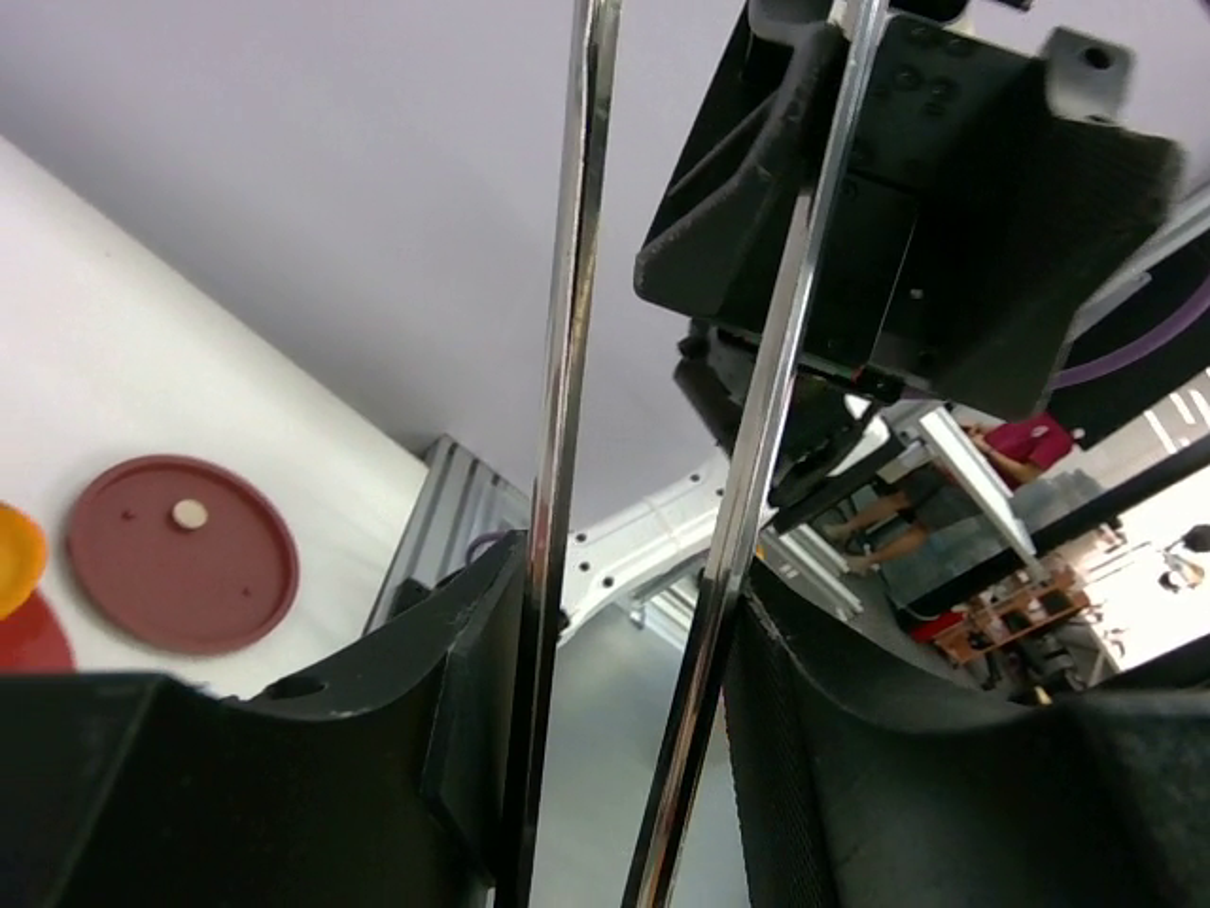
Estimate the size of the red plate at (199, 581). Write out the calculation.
True span ~ 14.3 cm
Edges: (77, 502), (288, 607)
Span in pixels = sqrt((288 - 77)**2 + (607 - 502)**2) = 236 px
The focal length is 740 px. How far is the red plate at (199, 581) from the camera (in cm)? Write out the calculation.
Depth = focal length * true span / span in pixels = 740 * 14.3 / 236 = 44.8 cm
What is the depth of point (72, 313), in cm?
52.8
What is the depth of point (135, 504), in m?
0.474
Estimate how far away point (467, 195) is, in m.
0.652
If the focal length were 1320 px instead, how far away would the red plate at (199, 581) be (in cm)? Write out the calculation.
Depth = focal length * true span / span in pixels = 1320 * 14.3 / 236 = 80.0 cm
